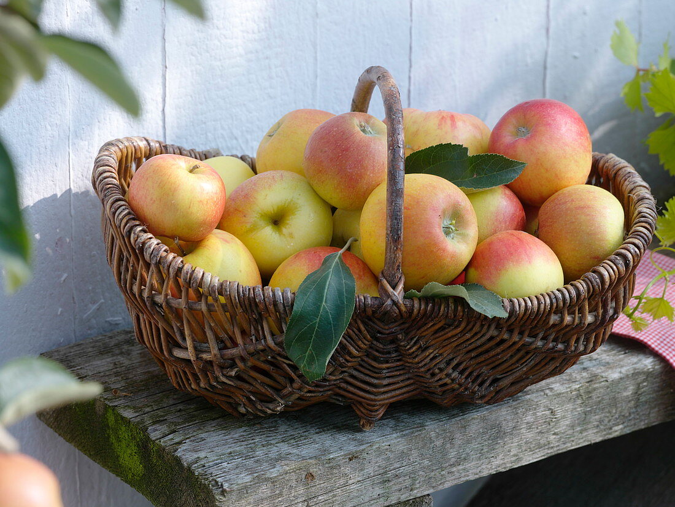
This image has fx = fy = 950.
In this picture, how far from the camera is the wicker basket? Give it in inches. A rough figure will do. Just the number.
24
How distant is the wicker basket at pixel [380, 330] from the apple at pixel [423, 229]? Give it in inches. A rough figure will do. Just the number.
3
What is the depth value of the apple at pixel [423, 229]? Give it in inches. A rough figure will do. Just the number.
24
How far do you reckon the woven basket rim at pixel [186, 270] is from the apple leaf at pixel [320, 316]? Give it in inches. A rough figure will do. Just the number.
4
